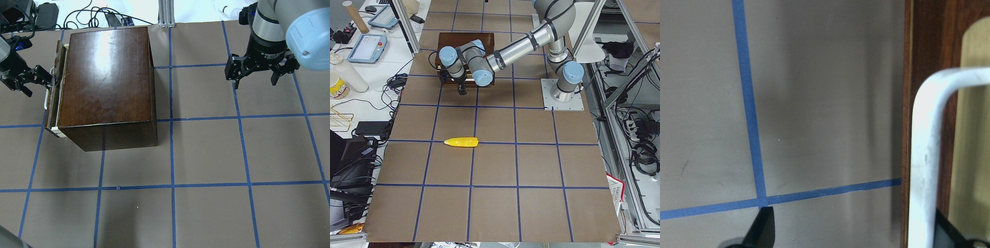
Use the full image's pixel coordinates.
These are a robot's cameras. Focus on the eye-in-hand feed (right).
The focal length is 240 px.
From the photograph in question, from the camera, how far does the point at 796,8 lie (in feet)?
0.734

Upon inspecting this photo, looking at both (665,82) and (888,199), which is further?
(888,199)

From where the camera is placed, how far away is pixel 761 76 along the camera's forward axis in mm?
232

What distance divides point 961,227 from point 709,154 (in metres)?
0.229

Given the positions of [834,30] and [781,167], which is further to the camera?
[781,167]

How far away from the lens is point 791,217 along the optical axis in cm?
27.8

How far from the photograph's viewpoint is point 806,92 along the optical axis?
246 millimetres

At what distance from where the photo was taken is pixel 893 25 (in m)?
0.248

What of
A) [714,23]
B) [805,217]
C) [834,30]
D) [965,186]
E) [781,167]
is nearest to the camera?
[965,186]

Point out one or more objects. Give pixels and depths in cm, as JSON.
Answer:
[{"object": "white handle", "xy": [925, 154], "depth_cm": 12.5}]

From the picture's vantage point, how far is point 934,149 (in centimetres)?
12.5

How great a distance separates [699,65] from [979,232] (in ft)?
0.844

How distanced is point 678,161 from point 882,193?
0.231 meters

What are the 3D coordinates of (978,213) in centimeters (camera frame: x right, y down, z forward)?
(9.9, 5.7, 15.5)

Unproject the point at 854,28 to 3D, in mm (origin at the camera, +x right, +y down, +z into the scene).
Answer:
(28, -97, 240)

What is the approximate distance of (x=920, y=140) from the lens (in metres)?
0.127

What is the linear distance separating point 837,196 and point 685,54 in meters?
0.215

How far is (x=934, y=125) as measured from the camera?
12.5 cm
